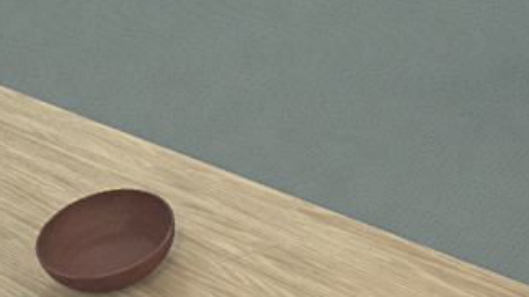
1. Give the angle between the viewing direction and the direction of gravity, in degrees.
57
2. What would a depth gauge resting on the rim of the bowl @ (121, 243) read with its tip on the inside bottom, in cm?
3
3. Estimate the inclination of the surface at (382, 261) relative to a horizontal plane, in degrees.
0
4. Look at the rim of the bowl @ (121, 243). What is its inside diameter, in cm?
10
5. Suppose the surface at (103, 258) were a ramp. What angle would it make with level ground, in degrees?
0
